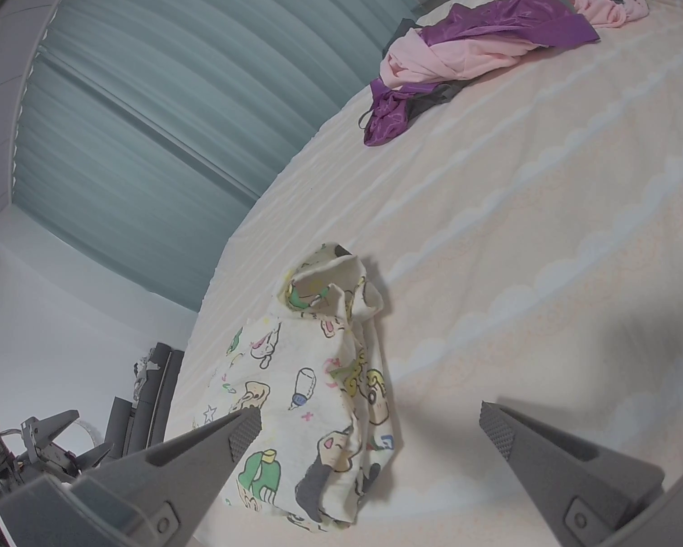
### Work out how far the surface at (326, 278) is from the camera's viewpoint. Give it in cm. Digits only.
17.5

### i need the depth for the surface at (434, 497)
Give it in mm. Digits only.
78

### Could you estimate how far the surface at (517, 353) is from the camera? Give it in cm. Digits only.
9.0

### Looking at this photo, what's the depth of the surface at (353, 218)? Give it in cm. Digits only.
28.7

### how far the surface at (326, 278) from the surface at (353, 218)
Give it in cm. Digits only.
13.6

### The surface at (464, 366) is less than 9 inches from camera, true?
Yes.

